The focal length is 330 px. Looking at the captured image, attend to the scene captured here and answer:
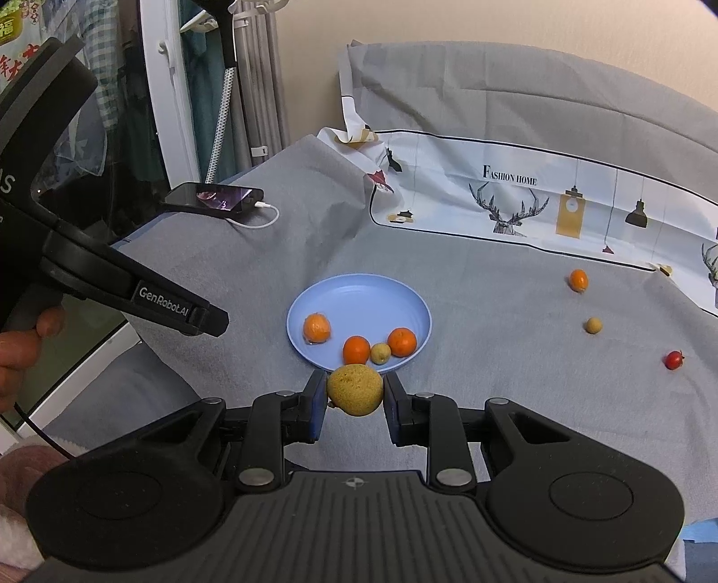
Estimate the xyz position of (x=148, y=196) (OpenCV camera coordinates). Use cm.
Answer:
(-102.7, -51.5, 136.3)

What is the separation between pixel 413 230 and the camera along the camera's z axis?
699 mm

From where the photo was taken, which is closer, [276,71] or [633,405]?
[633,405]

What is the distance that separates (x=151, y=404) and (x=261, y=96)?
0.997 metres

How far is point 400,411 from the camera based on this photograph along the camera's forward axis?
0.101 metres

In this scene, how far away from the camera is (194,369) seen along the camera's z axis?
13.59 inches

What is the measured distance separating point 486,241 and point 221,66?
33.44 inches

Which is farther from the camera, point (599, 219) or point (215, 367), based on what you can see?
point (599, 219)

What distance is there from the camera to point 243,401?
366mm

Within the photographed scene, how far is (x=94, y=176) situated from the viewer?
1.040 meters

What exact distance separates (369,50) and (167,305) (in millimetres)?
853

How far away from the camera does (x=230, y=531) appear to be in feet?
0.134

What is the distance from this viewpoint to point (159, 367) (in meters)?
0.340

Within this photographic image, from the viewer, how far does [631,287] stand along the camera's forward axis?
501 mm

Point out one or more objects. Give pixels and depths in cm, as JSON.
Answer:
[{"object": "plate", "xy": [359, 291], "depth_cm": 52.6}, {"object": "yellow round fruit", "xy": [355, 389], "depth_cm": 12.8}]

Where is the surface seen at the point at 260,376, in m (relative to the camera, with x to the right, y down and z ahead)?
(-0.122, 0.095, 0.400)

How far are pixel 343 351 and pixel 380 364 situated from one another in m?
0.050
